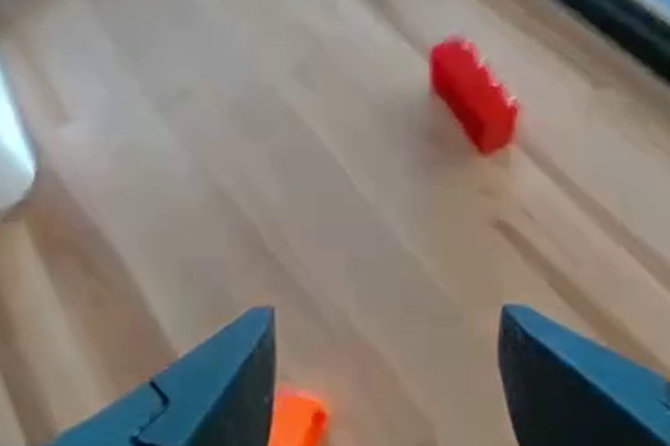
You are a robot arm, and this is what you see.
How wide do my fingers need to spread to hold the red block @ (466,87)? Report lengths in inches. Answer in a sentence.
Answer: The red block @ (466,87) measures 1.2 in across.
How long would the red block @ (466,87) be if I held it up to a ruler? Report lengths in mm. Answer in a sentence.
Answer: In real life, the red block @ (466,87) is about 72 mm long.
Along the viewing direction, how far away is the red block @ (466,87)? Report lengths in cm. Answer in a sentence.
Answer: In this image, the depth of the red block @ (466,87) is roughly 34.4 cm.
